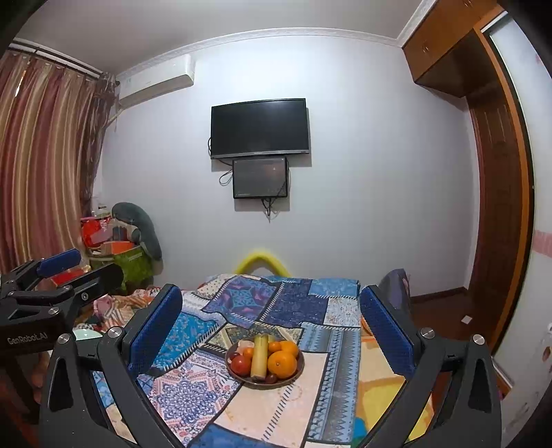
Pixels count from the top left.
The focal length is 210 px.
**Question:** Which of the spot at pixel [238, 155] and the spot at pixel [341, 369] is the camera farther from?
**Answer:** The spot at pixel [238, 155].

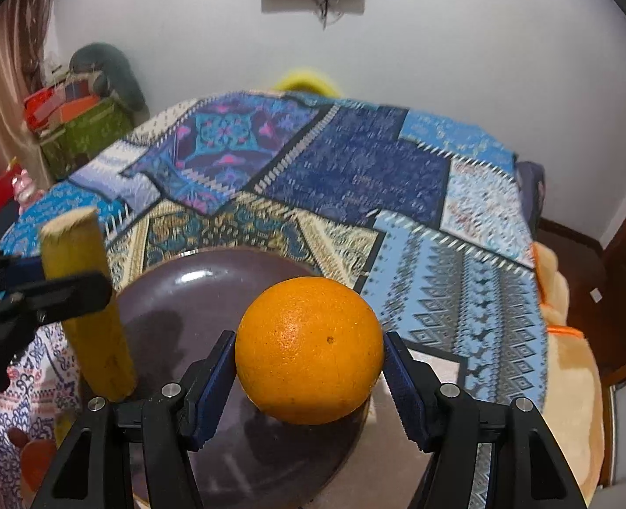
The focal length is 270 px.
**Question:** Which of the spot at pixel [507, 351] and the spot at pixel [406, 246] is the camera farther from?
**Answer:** The spot at pixel [406, 246].

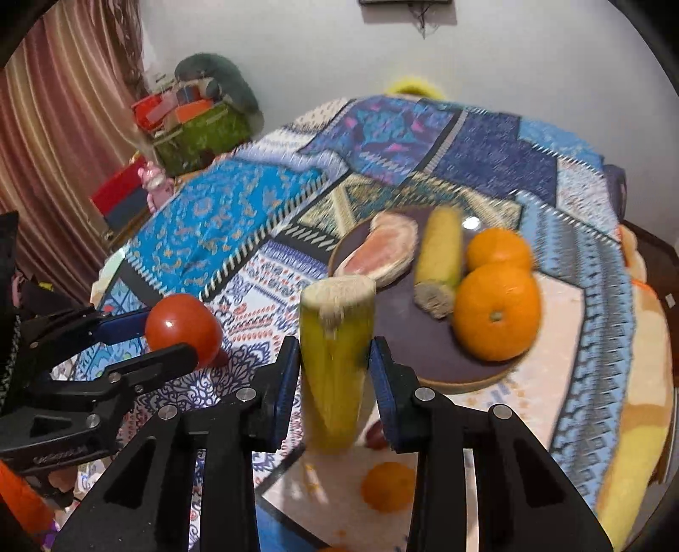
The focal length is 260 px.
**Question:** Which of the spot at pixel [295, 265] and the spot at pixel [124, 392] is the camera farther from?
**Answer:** The spot at pixel [295, 265].

